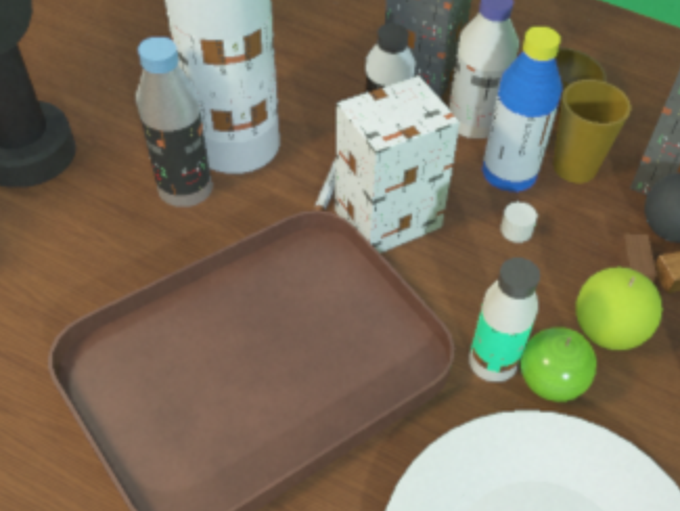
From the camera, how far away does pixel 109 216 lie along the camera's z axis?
2.616ft

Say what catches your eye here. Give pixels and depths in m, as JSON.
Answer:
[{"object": "cup", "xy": [584, 137], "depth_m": 0.783}, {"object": "bottle", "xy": [482, 63], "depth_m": 0.805}, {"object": "tray", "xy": [247, 373], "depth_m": 0.686}]

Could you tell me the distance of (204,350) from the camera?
0.70 meters

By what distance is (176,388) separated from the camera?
677 millimetres

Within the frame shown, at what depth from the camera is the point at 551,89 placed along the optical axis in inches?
29.12

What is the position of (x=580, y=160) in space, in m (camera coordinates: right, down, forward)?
(0.238, -0.094, 0.809)

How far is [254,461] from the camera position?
636 millimetres

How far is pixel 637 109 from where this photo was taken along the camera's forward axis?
0.91m

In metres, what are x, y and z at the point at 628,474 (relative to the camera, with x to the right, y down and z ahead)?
(0.225, 0.170, 0.616)

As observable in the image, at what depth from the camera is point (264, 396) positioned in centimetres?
67.2

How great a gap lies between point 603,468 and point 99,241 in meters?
0.49

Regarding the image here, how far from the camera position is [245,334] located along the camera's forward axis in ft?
2.33
